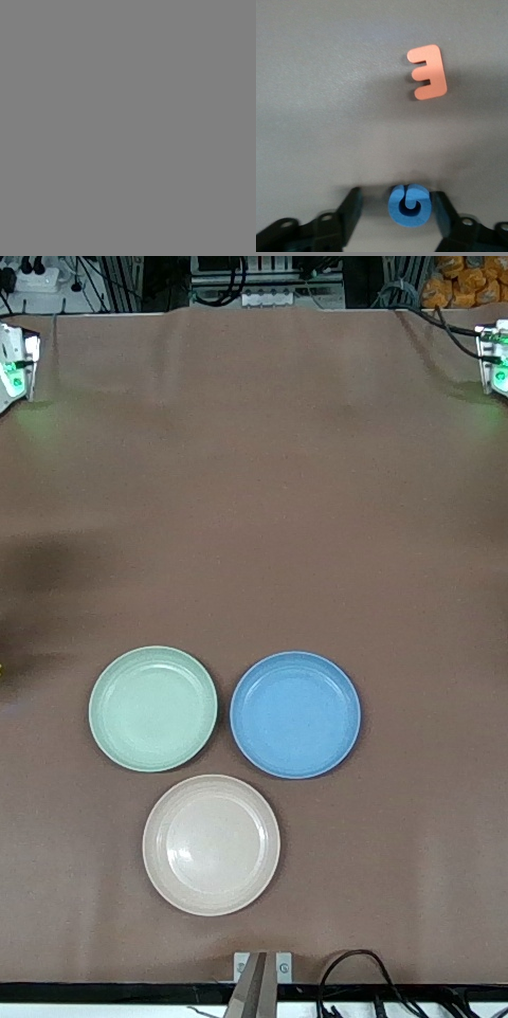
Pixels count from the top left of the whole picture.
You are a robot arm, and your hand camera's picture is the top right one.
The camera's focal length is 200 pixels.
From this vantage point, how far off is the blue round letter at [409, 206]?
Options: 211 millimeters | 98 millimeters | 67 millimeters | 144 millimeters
144 millimeters

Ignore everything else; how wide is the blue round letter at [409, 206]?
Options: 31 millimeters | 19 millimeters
31 millimeters

